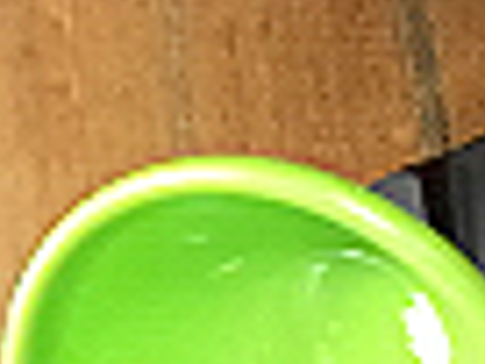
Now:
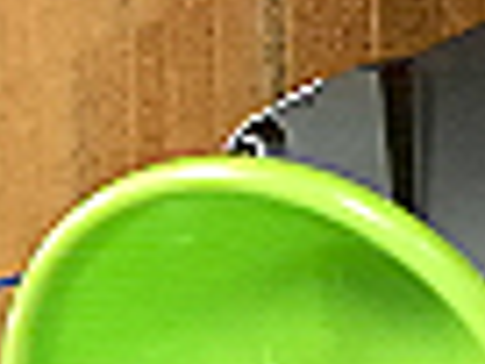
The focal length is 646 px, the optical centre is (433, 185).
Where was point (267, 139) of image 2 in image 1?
hidden
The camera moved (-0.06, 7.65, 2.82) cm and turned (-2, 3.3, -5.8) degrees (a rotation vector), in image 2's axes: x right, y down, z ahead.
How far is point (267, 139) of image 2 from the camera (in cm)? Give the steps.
In image 1: hidden, so can't triangulate
Depth: about 67.6 cm
